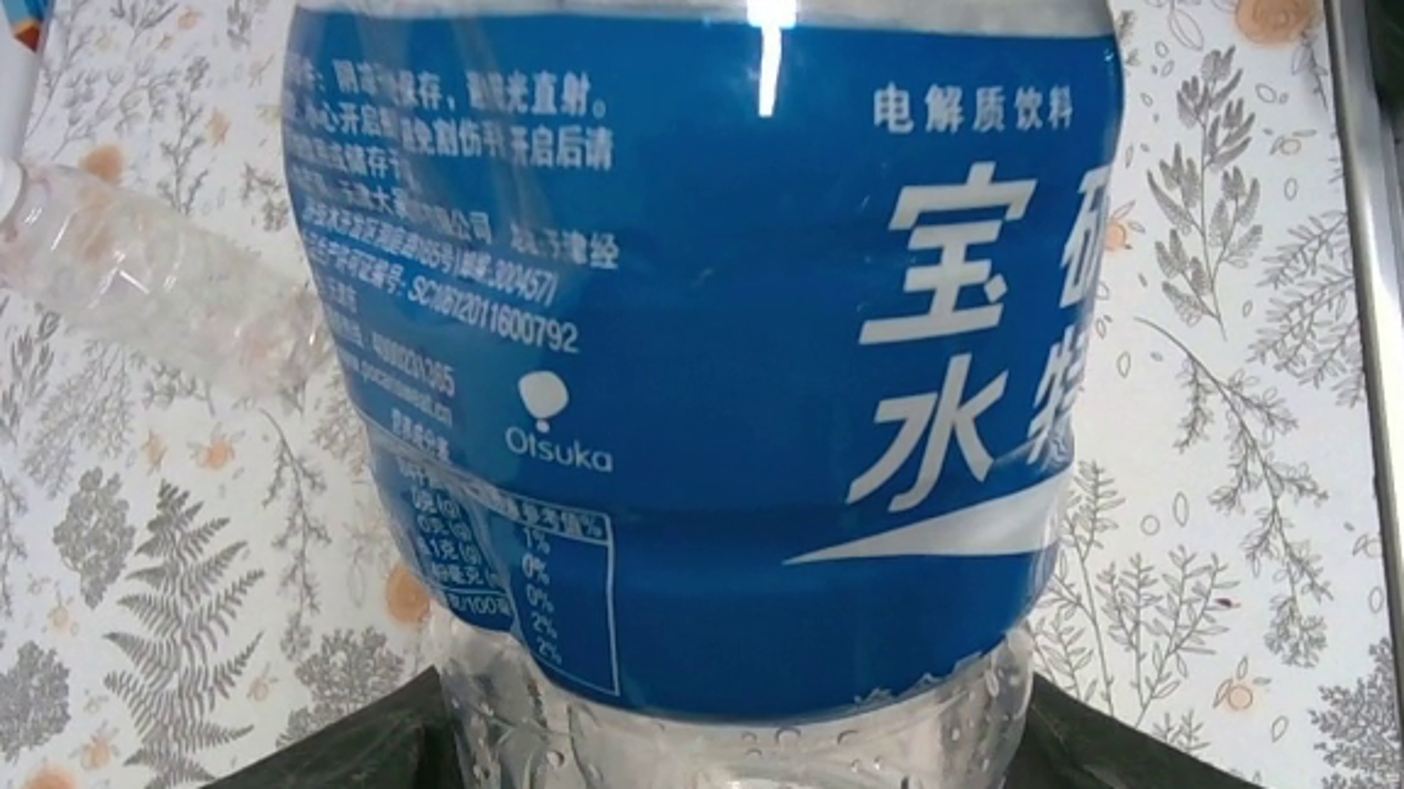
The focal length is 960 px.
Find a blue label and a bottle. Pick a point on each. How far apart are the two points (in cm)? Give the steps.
Blue label: at (706, 309), depth ≈ 5.3 cm
Bottle: at (706, 230), depth ≈ 5.1 cm
Difference across the image ≈ 0.4 cm
Depth difference = 5.3 - 5.1 = 0.2 cm
Distance = √(difference across the image² + depth difference²) = √(0.4² + 0.2²) = 0.4 cm
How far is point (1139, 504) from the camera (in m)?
0.331
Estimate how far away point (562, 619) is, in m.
0.068
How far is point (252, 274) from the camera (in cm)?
48.1
